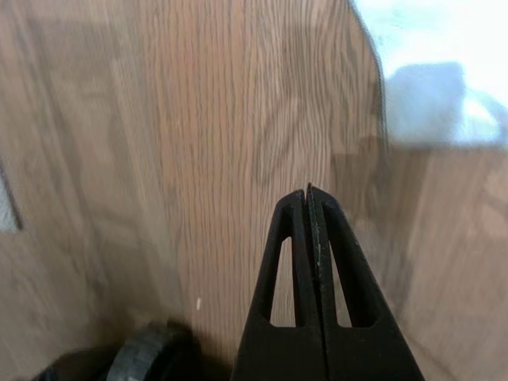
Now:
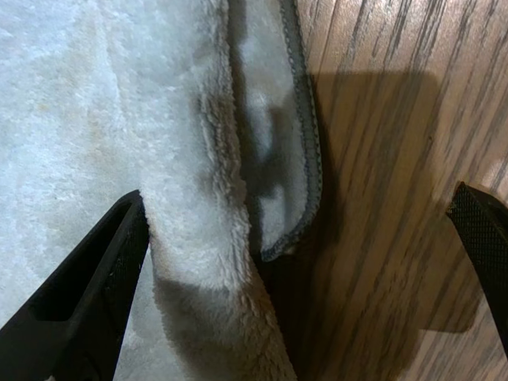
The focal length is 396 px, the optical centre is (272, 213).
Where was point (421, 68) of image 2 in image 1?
out of view
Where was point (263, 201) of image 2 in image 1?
out of view
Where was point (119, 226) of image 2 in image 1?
on the gripper
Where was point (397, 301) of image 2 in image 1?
out of view
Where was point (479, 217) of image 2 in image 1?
on the gripper
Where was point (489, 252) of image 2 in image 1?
on the gripper
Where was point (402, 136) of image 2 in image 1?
out of view
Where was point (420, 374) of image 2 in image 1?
out of view
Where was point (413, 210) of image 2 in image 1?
out of view
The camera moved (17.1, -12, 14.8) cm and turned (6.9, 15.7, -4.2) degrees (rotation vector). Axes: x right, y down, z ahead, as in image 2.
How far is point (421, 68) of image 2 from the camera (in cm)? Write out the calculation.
Same point in image 1: out of view, so can't triangulate
Depth by eye ≈ 11.5 cm
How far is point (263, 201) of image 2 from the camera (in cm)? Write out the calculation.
Same point in image 1: out of view, so can't triangulate
Depth by eye ≈ 12.6 cm
